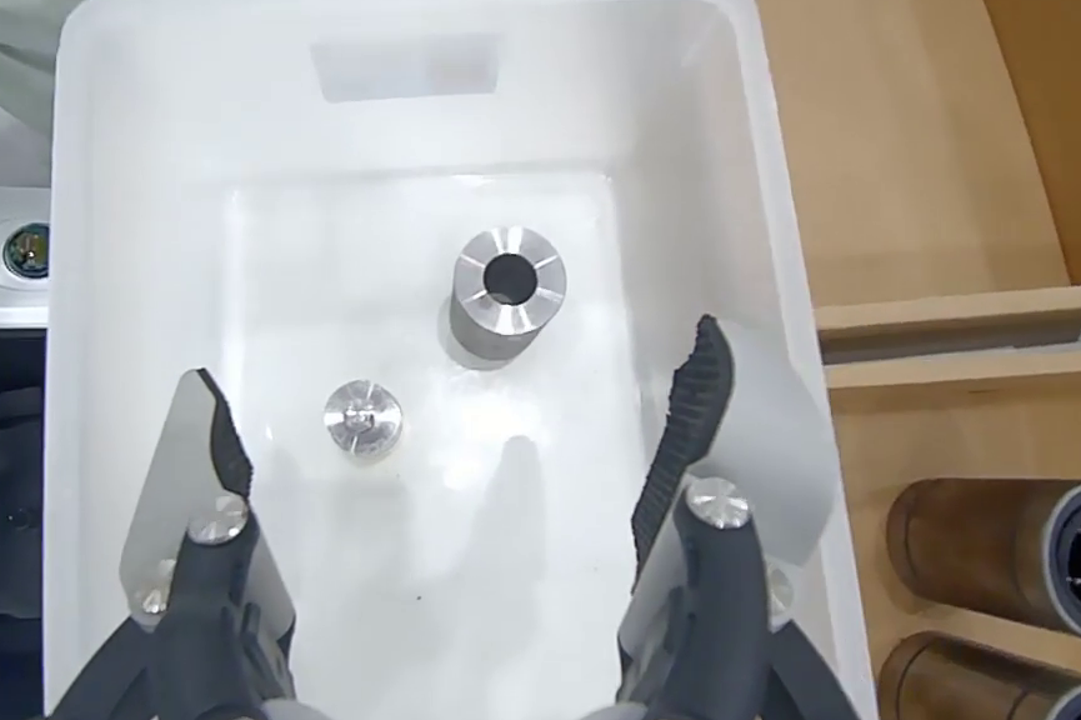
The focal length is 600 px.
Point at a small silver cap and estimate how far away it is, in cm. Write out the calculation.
Position in the image: (365, 418)
Edge pixels: (335, 391), (393, 449)
Size in pixels = √((393 - 335)² + (449 - 391)²) = 82 px
Physical size ≈ 2.6 cm
Depth = focal length · physical size / size in pixels = 600 · 2.6 / 82 = 19.0 cm
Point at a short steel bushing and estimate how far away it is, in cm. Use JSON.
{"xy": [510, 305], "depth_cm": 20.0}
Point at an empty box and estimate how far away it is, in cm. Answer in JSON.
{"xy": [827, 34], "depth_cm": 28.2}
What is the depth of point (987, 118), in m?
0.279
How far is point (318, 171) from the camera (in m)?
0.254
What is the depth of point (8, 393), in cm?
56.6
